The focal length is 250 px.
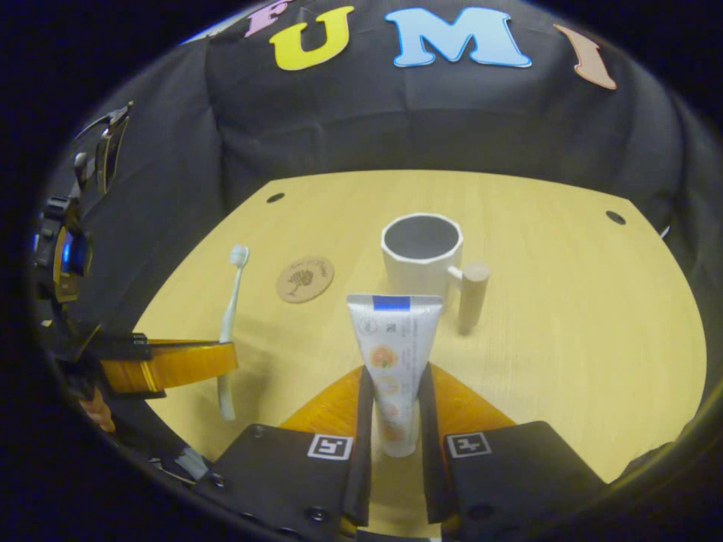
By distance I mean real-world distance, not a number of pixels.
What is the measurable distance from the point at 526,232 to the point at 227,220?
65.8cm

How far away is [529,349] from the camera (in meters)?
0.185

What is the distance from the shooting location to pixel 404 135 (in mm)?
551

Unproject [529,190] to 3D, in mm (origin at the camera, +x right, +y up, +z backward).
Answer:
(355, 211, -424)

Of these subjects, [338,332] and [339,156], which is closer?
[338,332]

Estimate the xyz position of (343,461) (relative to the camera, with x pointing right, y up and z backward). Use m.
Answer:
(-0.008, -0.064, -0.054)

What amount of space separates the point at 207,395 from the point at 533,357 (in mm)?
360

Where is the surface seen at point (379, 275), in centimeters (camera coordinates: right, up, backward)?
(2.3, -0.5, -31.3)

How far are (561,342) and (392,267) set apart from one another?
7.54 inches

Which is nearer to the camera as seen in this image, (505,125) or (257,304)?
(257,304)

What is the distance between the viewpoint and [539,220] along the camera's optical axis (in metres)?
0.343

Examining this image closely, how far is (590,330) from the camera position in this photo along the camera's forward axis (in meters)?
0.174

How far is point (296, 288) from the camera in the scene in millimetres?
323

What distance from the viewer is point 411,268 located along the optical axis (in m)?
0.188

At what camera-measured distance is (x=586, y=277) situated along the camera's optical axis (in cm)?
22.9

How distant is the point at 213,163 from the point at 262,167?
0.265m

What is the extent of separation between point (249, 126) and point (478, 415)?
1.042 metres

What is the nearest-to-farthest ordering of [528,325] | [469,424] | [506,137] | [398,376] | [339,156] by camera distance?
1. [469,424]
2. [398,376]
3. [528,325]
4. [506,137]
5. [339,156]

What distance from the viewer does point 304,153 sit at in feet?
2.333

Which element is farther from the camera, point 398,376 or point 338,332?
point 338,332

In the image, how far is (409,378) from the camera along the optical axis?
117 millimetres

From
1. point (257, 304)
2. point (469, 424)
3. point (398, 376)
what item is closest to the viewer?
point (469, 424)

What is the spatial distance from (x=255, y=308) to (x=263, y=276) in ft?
0.220
